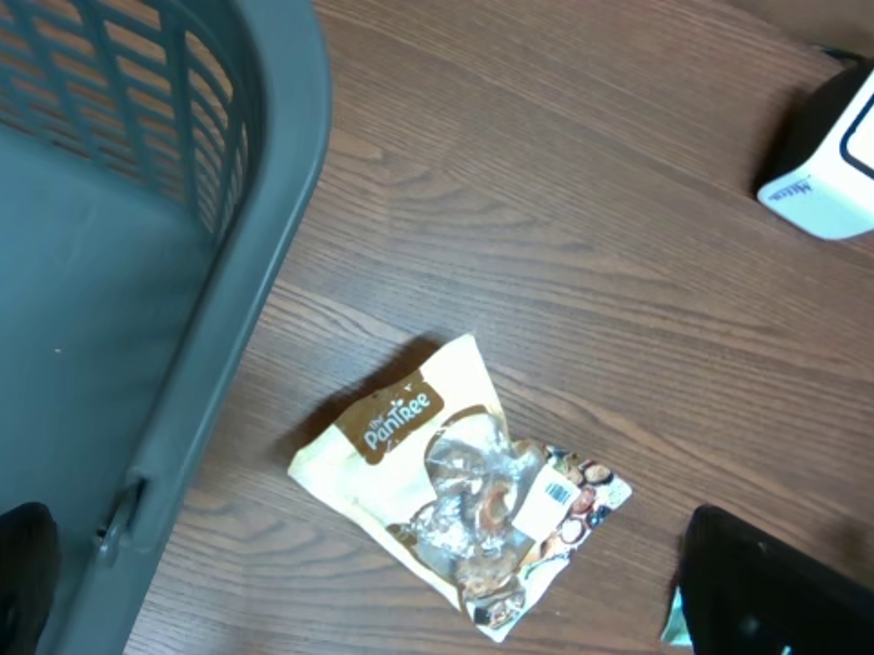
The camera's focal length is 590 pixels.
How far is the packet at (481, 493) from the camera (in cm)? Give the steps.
Real size ≈ 19.6 cm
Endpoints: (370, 396), (564, 567)
Apparent size = √((564 - 370)² + (567 - 396)²) = 259 px
Depth = focal length × real size / apparent size = 590 × 19.6 / 259 = 44.6 cm
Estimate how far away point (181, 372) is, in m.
0.150
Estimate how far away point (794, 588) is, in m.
0.069
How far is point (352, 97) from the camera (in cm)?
45.1
